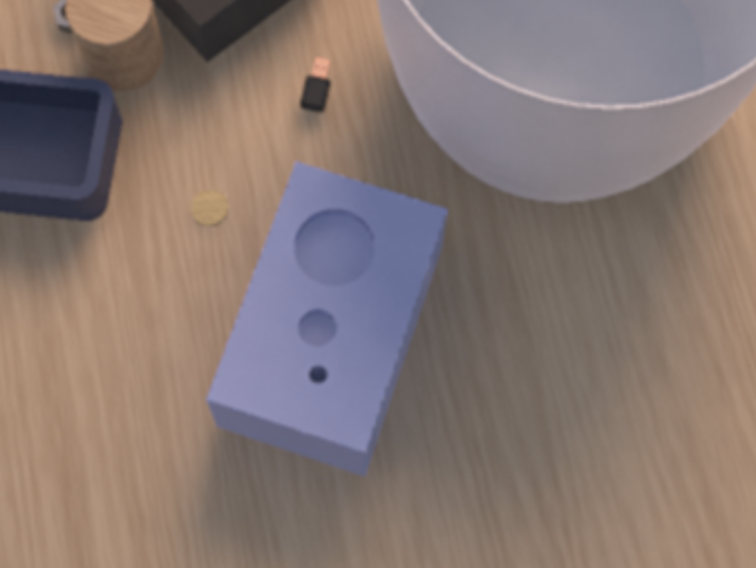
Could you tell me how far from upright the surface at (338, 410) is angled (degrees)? 90°
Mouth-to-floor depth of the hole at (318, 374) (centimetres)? 1.5 centimetres
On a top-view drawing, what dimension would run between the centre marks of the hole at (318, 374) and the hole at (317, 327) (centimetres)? 2.4 centimetres
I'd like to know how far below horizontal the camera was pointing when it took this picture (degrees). 73°
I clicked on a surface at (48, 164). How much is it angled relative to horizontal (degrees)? 0°
